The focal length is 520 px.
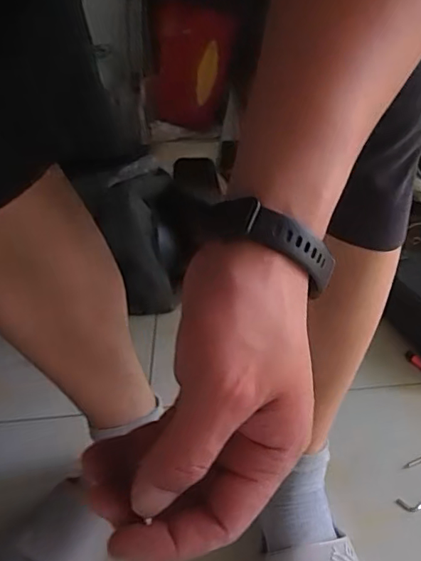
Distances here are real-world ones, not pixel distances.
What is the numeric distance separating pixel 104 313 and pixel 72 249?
0.218 feet

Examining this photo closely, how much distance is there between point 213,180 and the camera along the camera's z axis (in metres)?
1.969

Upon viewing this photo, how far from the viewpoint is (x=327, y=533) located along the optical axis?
19.81 inches

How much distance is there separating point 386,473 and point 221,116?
5.097 ft

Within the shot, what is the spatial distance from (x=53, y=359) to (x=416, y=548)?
44.9 centimetres

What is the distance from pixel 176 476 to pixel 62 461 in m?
0.627

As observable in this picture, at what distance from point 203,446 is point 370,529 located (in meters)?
0.467

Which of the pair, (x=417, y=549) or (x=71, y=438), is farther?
(x=71, y=438)

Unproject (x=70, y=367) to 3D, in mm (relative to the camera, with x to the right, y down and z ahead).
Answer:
(-129, 88, 534)

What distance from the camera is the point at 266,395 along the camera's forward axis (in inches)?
7.95

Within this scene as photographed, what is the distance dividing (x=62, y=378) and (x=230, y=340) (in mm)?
389

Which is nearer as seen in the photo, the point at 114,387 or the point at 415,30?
the point at 415,30

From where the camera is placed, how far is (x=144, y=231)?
1039 mm

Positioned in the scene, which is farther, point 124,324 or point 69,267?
point 124,324

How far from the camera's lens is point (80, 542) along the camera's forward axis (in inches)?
21.20

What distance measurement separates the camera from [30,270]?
1.561 ft

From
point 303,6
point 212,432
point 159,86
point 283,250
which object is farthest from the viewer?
point 159,86

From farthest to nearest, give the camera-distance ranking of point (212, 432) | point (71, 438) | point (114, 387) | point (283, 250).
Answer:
point (71, 438)
point (114, 387)
point (283, 250)
point (212, 432)

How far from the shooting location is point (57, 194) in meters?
0.493

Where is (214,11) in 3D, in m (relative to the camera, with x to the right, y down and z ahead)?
(0.038, -0.869, 1.811)

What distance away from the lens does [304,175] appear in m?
0.225

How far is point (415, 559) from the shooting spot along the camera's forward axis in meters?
0.526

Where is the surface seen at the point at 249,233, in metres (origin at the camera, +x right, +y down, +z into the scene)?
(0.018, -0.018, 0.219)
